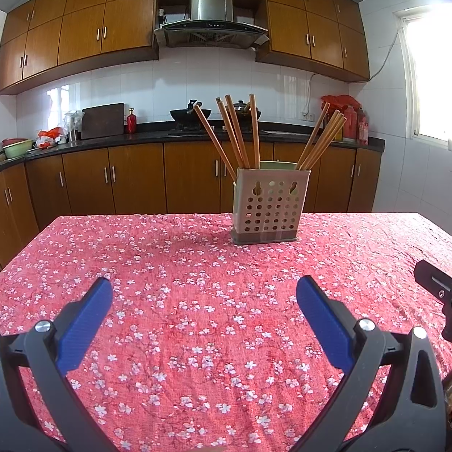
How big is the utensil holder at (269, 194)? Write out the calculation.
Actual size: about 15.5 cm
Edge pixels: (268, 242), (273, 161)
Apparent size = sqrt((273 - 268)^2 + (242 - 161)^2) = 81 px
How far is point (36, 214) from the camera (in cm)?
148.0
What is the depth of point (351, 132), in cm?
164.0
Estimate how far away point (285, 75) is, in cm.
176.0
